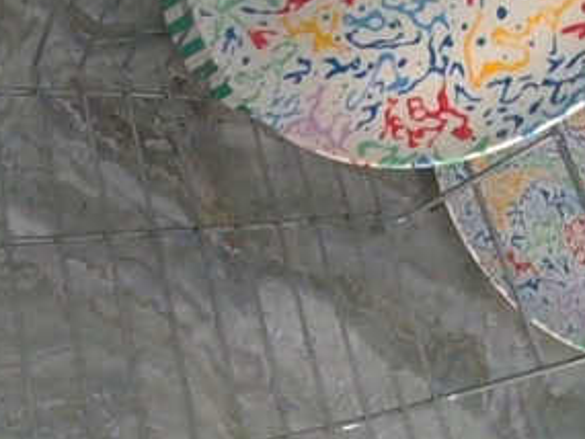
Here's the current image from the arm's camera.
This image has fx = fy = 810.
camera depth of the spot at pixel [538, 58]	28.9 centimeters
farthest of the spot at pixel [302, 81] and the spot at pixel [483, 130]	the spot at pixel [302, 81]
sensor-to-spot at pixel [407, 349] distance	50.1 centimeters
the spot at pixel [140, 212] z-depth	43.7 centimeters
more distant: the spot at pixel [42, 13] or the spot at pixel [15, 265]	the spot at pixel [42, 13]
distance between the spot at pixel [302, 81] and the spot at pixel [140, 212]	13.4 centimeters
